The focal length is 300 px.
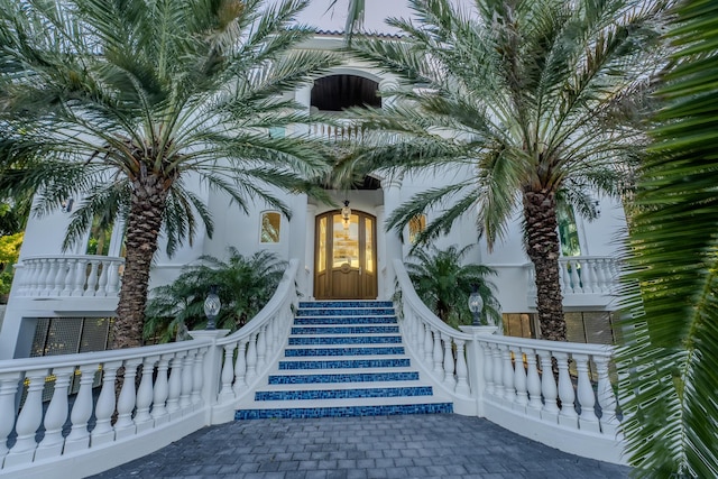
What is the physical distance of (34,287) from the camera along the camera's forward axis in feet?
18.1

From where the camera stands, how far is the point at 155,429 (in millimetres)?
2967

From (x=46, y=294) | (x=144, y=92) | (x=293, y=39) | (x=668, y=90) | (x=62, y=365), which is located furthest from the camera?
(x=46, y=294)

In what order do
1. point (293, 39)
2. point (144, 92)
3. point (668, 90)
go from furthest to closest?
1. point (293, 39)
2. point (144, 92)
3. point (668, 90)

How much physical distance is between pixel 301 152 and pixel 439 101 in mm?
1848

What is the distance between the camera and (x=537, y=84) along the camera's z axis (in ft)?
11.1

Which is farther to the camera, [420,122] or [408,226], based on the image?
[408,226]

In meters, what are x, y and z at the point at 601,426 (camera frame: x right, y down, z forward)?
(2.19, 1.69, 2.73)

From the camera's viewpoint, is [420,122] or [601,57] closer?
[601,57]

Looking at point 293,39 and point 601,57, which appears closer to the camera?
point 601,57

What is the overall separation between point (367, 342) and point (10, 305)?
7247 mm

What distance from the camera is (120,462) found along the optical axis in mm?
2664

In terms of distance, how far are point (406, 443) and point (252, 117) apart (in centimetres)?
455

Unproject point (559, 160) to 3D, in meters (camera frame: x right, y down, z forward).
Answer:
(2.68, -1.05, 4.05)

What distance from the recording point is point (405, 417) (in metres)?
3.68

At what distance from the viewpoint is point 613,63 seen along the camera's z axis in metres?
3.17

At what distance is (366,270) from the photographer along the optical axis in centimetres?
945

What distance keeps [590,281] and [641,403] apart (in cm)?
629

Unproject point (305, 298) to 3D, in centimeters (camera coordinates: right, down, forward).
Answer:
(-144, 161, 818)

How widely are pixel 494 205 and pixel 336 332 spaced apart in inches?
139

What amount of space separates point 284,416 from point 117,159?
3.92 metres

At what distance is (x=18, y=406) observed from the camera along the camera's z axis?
5.57 metres

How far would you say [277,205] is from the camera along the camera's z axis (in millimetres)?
6090
